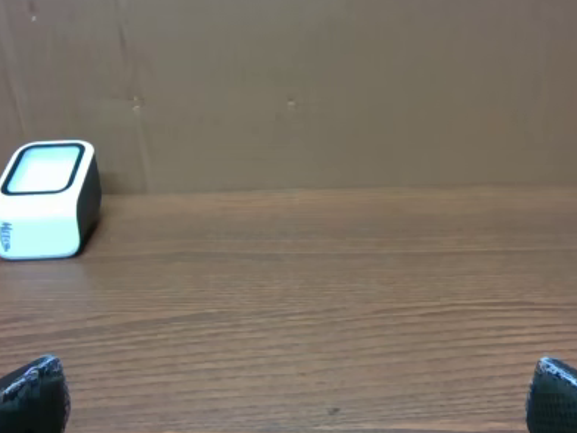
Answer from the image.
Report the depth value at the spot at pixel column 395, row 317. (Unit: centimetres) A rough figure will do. 40
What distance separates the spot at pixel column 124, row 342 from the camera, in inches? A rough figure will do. 15
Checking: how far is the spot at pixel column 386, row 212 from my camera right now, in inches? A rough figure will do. 23
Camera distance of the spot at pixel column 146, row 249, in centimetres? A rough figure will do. 51
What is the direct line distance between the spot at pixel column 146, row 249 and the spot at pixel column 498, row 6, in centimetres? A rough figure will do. 48
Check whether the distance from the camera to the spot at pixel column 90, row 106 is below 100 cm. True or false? true
